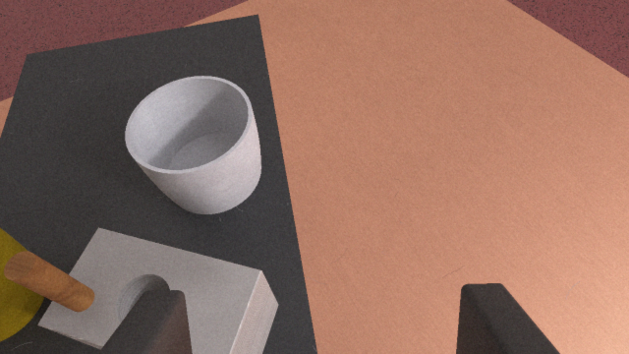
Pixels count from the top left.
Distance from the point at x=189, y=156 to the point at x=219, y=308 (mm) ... 134 millimeters
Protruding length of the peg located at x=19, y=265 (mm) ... 40 millimeters
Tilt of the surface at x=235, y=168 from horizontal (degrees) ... 88°
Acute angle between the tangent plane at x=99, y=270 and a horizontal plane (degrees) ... 0°
